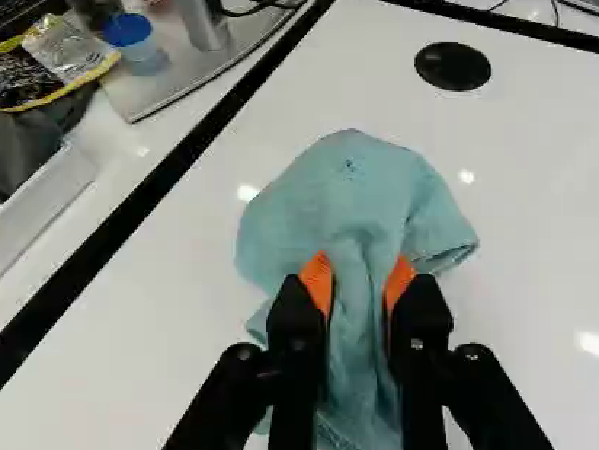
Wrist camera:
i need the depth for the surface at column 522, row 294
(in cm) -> 23.9cm
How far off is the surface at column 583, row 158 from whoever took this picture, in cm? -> 28.7cm
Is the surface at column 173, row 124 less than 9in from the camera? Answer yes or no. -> no
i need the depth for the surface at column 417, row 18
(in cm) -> 41.6cm
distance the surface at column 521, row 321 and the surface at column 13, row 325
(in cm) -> 40.6cm
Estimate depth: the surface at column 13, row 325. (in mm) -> 331mm
